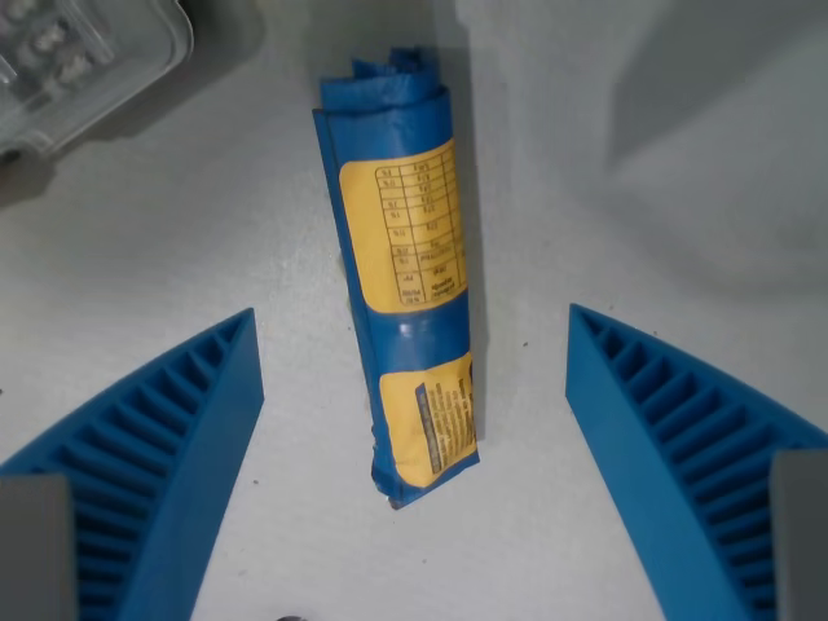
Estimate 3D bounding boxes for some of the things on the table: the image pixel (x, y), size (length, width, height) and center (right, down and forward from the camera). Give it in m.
blue rolled snack wrapper: [384, 133]; [0.146, 0.038, 0.030]; [-0.003, -0.005, 0.253] m

